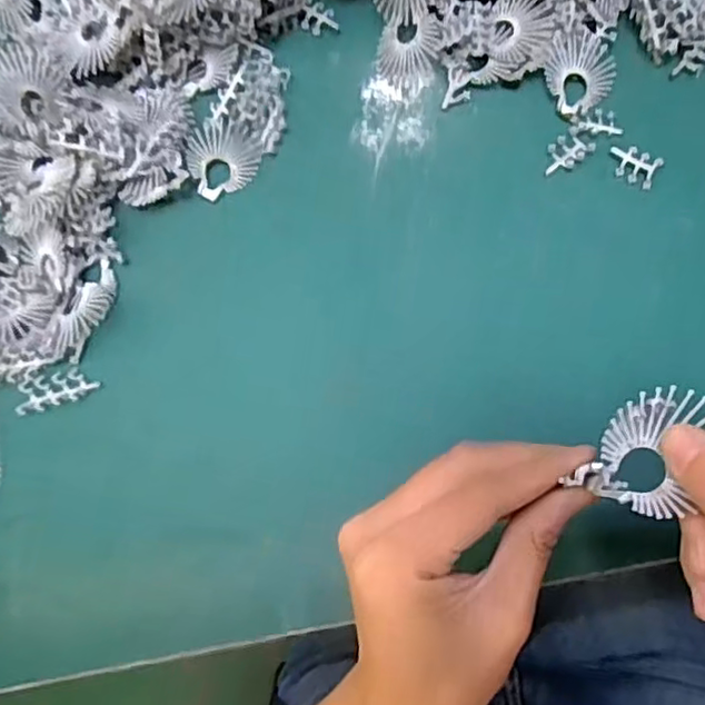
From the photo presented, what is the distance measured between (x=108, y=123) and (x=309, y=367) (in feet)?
0.549

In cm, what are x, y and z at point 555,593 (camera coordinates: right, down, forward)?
(13.4, 16.0, 44.3)

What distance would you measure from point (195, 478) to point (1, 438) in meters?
0.104

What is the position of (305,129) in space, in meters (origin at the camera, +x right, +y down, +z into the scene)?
(-0.024, -0.126, 0.431)

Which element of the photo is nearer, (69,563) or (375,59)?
(69,563)

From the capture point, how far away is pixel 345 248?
40.6cm

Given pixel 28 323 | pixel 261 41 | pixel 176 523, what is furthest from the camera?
pixel 261 41

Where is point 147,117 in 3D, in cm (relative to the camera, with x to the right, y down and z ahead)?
(-11.1, -12.8, 43.2)

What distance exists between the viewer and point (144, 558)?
36.7cm

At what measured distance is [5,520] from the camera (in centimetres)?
38.3

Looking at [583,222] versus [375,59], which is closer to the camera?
[583,222]

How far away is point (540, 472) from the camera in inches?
8.70

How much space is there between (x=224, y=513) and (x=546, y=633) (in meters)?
0.227

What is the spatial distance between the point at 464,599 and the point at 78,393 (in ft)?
0.858

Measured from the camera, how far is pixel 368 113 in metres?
0.429

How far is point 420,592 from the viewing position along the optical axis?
0.208 m

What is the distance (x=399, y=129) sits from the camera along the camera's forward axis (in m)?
0.422

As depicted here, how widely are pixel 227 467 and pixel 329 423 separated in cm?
5.7

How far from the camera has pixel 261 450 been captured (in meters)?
0.378

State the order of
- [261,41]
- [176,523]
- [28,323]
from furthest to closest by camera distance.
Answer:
[261,41] → [28,323] → [176,523]

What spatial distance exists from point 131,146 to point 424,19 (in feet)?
0.574

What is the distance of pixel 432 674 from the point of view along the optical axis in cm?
21.5
